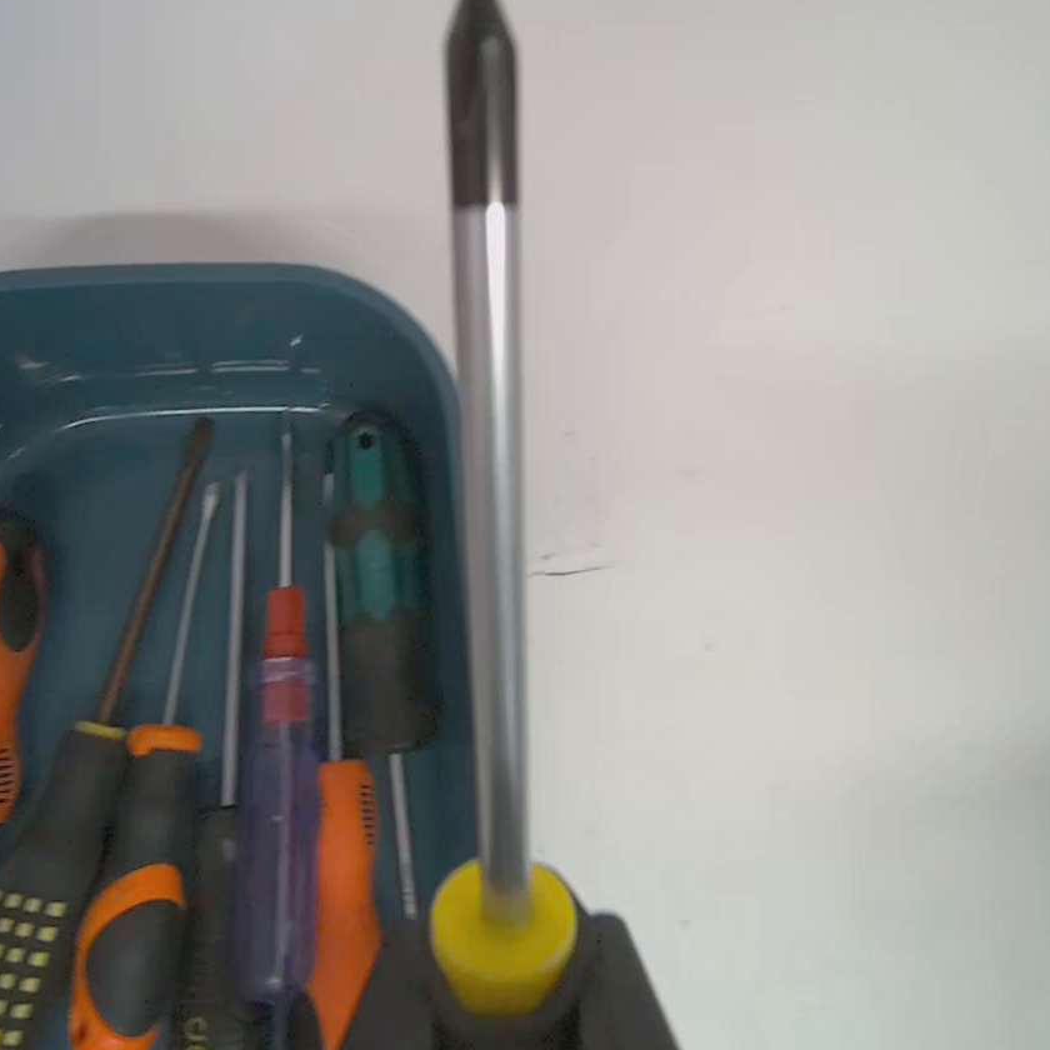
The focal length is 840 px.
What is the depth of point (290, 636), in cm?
25.2
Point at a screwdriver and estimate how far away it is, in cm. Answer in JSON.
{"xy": [133, 923], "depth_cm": 22.3}
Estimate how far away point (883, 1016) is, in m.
0.26
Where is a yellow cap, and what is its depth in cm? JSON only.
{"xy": [499, 964], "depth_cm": 8.0}
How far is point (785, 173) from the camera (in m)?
0.36
